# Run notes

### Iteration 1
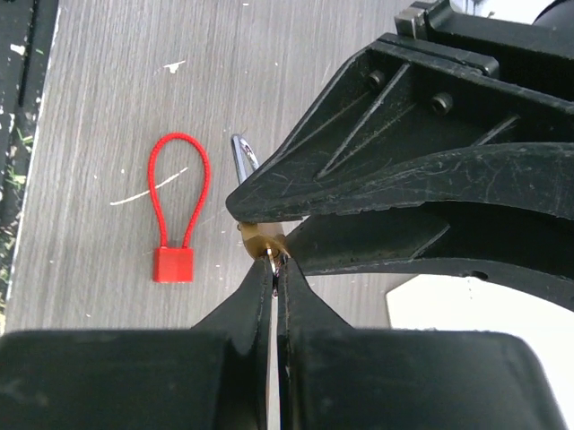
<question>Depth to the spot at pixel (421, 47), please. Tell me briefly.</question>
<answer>Around 0.124m.</answer>

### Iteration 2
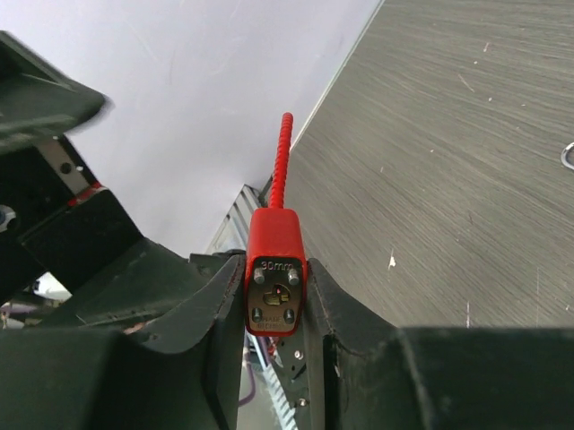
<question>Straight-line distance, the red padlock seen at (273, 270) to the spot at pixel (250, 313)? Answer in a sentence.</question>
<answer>My estimate is 0.016m.</answer>
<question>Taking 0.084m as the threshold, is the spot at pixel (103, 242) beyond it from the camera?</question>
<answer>yes</answer>

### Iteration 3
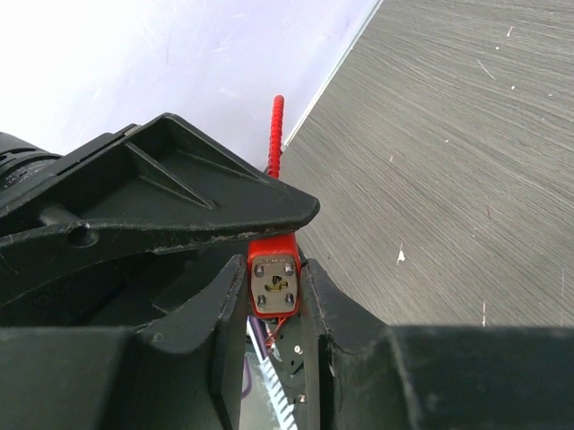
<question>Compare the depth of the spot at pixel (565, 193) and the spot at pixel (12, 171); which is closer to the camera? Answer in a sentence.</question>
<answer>That's the spot at pixel (12, 171).</answer>
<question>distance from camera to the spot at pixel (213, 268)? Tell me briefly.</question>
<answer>Around 0.175m.</answer>
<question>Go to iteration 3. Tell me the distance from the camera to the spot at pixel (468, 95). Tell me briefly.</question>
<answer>Around 0.396m.</answer>
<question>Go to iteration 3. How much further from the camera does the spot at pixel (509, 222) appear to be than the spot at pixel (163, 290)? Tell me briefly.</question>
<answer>Around 0.152m, I think.</answer>
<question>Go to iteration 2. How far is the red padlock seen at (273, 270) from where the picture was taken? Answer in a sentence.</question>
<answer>It's about 0.119m away.</answer>
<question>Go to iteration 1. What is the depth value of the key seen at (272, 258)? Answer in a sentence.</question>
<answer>That's 0.142m.</answer>
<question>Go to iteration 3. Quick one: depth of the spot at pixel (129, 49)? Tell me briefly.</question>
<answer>Maybe 0.563m.</answer>
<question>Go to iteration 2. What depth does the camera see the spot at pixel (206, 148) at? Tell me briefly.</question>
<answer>Depth: 0.702m.</answer>
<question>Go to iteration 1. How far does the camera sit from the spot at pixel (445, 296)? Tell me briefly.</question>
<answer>Approximately 0.618m.</answer>
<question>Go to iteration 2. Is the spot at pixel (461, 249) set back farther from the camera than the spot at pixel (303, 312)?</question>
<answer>yes</answer>
